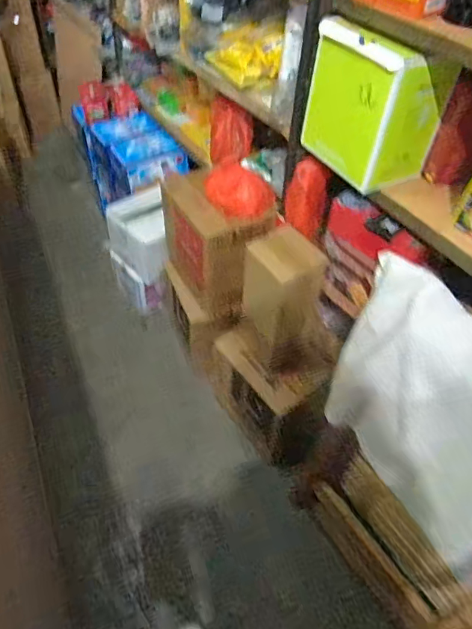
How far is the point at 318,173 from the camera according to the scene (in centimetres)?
104.4

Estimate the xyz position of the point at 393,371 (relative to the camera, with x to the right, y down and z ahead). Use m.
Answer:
(0.293, 0.099, 0.927)

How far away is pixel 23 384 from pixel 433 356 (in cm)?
123.3

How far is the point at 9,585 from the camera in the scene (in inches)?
45.27

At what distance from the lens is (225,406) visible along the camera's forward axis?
4.970 feet

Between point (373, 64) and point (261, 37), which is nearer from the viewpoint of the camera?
point (373, 64)

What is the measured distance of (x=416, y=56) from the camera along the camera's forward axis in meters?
0.714

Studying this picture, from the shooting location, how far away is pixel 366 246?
0.988 meters

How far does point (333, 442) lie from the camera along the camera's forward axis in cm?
122.1

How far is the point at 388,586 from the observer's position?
1.137 meters

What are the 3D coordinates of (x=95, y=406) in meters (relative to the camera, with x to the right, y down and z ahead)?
(-0.464, 0.292, 1.559)

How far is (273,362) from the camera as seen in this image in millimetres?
1306

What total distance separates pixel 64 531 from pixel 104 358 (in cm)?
50.6

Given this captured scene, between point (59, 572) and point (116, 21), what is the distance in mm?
1967

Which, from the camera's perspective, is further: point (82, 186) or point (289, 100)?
point (82, 186)

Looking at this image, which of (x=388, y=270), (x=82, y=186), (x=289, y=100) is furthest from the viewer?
(x=82, y=186)

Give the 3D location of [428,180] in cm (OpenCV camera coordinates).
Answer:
(39.7, -28.2, 96.4)

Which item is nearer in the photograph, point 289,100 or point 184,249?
point 289,100

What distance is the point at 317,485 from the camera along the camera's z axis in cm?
125.9

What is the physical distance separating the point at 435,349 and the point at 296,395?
1.715 ft

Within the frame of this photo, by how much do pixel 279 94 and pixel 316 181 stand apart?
0.249m

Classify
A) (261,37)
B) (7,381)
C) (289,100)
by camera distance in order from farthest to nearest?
1. (7,381)
2. (261,37)
3. (289,100)

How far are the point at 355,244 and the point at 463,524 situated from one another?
0.534 meters
